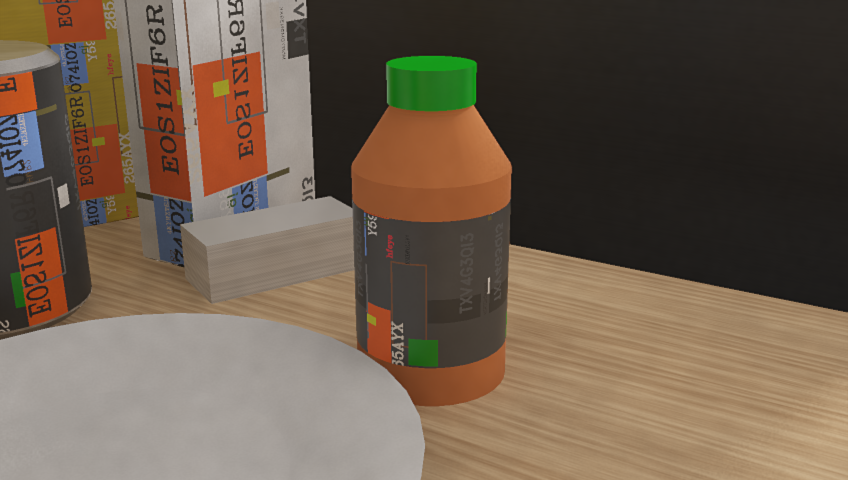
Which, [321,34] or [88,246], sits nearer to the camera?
[88,246]

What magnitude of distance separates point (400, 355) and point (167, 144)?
0.173 meters

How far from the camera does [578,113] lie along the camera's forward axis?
2.151 feet

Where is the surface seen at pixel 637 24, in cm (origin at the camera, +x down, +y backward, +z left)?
(-14.4, -61.4, -14.2)

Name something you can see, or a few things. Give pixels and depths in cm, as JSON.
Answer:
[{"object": "block", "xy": [268, 248], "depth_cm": 41.0}]

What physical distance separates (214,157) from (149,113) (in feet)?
0.115

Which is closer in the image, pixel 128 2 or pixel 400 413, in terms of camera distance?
pixel 400 413

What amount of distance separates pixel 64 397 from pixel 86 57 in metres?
0.218

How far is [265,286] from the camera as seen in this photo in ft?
1.362

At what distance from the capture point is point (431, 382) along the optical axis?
31.8 cm

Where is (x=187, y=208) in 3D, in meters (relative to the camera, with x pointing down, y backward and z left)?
(-0.015, -0.428, 0.110)

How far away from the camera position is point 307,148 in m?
0.493

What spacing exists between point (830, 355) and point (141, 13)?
1.050ft

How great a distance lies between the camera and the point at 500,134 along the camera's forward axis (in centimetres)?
69.4

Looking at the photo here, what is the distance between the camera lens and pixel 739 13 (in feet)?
1.899

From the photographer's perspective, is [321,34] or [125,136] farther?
[321,34]

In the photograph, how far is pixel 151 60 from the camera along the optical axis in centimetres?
41.1

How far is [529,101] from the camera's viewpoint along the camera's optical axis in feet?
2.207
